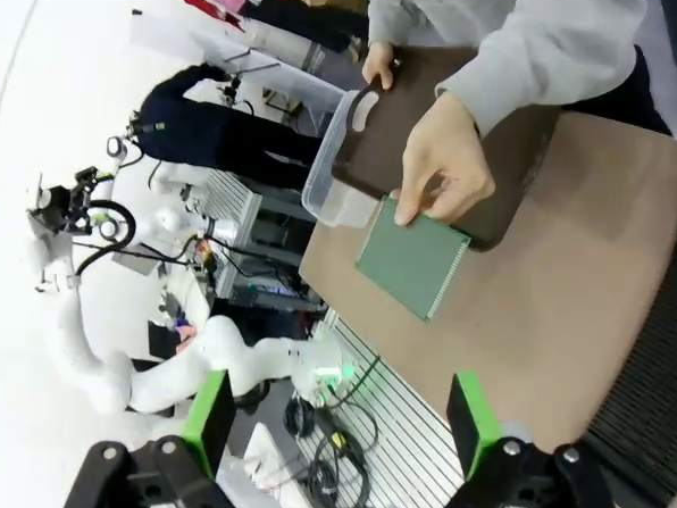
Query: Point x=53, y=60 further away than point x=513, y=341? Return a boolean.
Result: true
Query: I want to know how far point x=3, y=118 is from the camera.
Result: 2.14 metres
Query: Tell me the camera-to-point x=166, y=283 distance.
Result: 2.87 metres
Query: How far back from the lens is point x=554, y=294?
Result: 0.57 metres
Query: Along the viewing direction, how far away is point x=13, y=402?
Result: 2.27 metres
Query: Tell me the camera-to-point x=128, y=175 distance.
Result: 2.80 metres
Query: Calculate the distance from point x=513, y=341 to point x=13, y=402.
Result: 3.42 metres
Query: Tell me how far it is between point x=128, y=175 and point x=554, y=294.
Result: 3.03 metres
